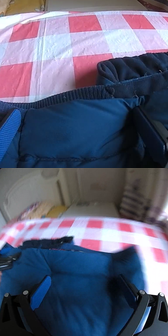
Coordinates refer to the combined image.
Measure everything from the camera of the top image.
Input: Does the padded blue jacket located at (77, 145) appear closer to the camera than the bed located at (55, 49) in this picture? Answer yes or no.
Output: yes
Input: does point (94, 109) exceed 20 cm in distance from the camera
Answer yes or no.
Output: no
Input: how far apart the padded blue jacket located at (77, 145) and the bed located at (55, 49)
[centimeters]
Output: 15.0
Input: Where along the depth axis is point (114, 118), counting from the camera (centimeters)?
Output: 11.3
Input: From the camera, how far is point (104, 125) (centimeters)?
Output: 11.0
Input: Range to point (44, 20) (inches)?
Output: 9.8
